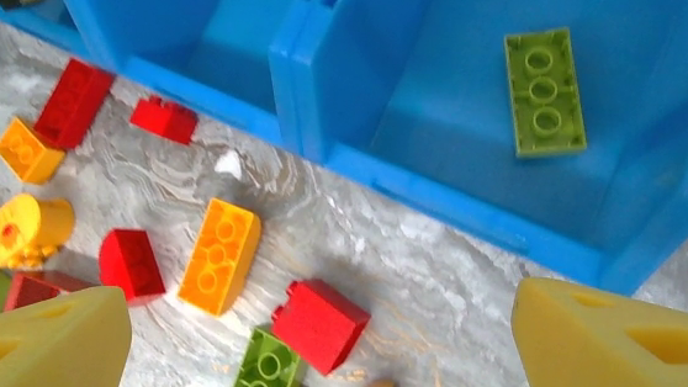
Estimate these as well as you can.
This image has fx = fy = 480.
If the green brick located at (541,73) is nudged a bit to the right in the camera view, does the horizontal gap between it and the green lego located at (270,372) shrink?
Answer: no
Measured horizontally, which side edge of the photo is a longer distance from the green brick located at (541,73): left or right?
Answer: left
